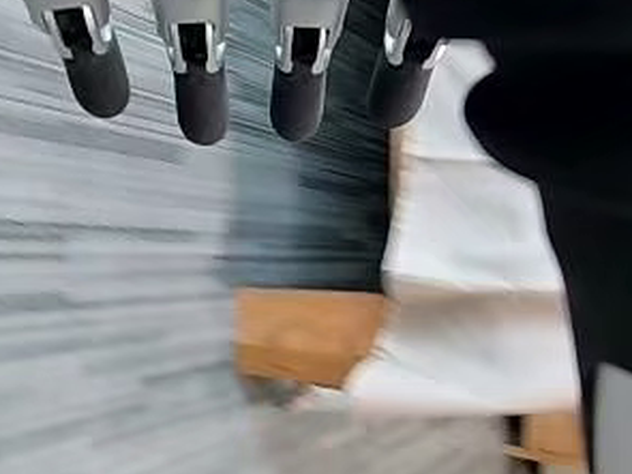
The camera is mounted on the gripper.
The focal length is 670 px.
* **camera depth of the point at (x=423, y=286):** 78.3 centimeters
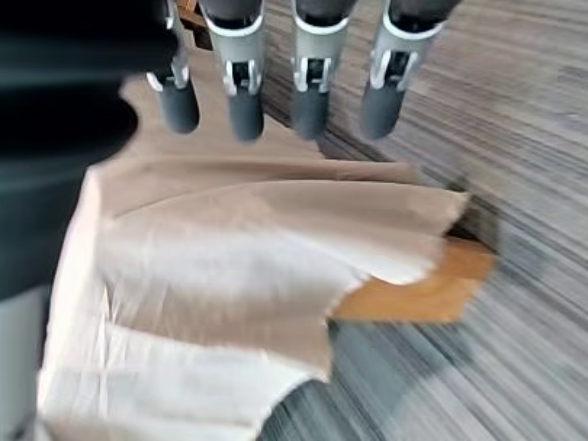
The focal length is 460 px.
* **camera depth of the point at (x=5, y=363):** 9.5 centimeters
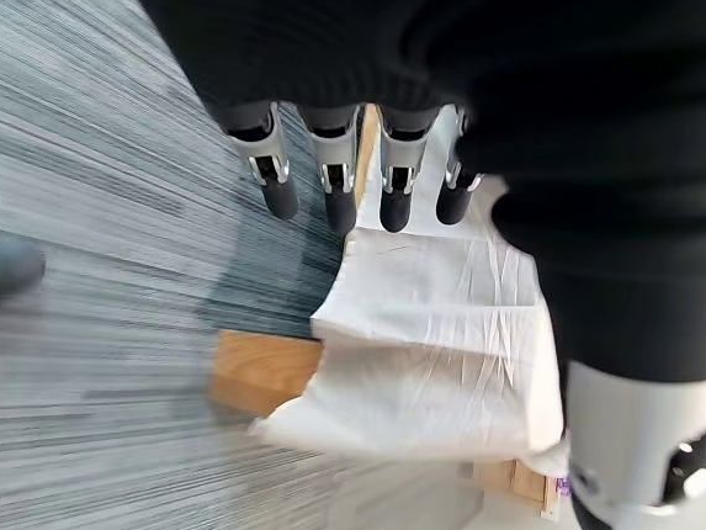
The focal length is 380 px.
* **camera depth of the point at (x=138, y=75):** 58.1 centimeters
